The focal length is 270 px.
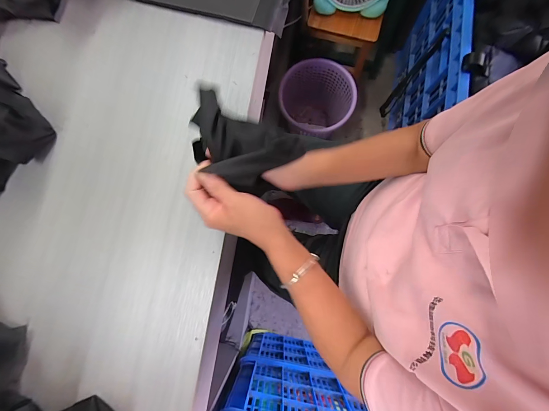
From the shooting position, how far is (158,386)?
396mm

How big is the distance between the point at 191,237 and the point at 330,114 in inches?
37.76

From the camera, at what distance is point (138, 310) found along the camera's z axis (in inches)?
16.91

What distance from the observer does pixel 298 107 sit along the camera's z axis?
116.7 cm

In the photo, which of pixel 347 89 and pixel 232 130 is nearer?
pixel 232 130

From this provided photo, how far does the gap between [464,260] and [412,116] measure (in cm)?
80.9

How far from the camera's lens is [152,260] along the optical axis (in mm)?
446

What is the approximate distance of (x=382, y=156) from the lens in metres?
0.396

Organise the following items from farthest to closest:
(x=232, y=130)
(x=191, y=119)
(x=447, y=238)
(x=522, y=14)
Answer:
(x=522, y=14) > (x=191, y=119) > (x=232, y=130) > (x=447, y=238)

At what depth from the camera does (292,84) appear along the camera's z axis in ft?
3.431

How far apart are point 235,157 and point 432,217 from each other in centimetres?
23.7

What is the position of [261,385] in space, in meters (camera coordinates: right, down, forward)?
(-0.033, 0.458, 0.686)

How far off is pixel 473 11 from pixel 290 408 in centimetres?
103.5

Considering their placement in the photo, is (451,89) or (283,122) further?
(283,122)

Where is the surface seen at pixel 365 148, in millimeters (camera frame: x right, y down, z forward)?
(133, -84, 395)

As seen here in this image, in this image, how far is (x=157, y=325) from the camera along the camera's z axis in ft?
1.377

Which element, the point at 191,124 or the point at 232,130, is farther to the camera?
the point at 191,124

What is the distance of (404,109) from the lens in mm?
984

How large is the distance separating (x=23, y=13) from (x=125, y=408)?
2.277 feet

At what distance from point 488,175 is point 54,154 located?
2.061 feet

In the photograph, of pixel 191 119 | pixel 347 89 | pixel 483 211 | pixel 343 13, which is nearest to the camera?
pixel 483 211

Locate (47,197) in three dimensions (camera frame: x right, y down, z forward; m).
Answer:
(-0.392, -0.014, 0.465)

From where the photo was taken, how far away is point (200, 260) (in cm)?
43.0
